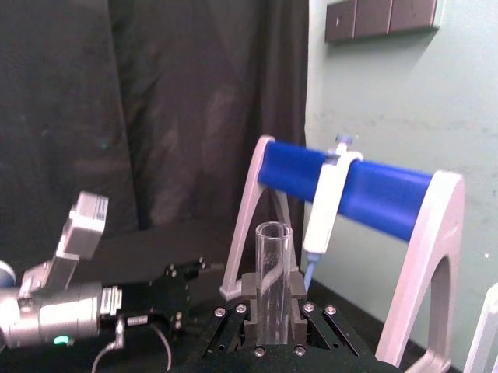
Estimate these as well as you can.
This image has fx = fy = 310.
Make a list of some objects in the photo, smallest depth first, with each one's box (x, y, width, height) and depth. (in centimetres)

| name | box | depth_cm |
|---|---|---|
| white plastic stand | [376, 171, 89, 202] | 27.9 |
| white plastic stand | [220, 136, 78, 165] | 53.1 |
| black curtain | [0, 0, 308, 271] | 71.4 |

